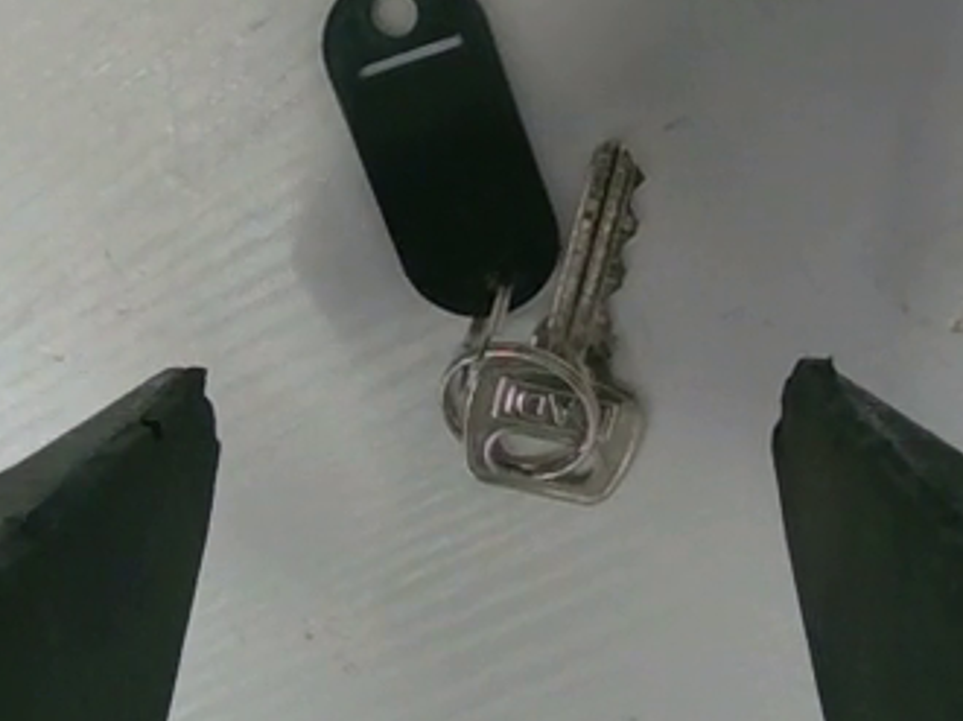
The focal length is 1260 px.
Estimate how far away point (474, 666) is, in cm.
19.4
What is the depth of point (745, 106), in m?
0.162
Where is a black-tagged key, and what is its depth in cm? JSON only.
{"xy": [412, 56], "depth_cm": 16.2}
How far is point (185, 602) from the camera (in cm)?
13.4
